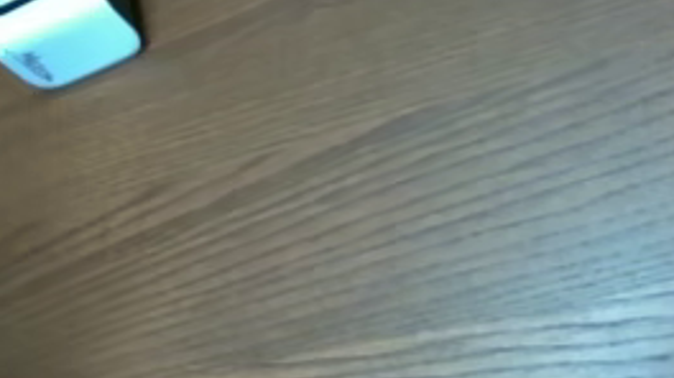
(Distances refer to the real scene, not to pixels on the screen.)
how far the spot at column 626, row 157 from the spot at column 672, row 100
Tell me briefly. 1.4 inches or so.
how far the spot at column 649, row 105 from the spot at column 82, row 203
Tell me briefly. 13.5 inches or so.
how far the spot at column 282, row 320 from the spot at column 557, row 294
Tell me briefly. 5.9 inches or so.
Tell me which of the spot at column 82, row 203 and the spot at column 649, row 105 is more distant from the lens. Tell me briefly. The spot at column 82, row 203 is more distant.
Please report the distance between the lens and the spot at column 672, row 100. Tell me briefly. 16.2 inches, roughly.
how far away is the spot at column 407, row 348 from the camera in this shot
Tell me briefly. Around 16.8 inches.
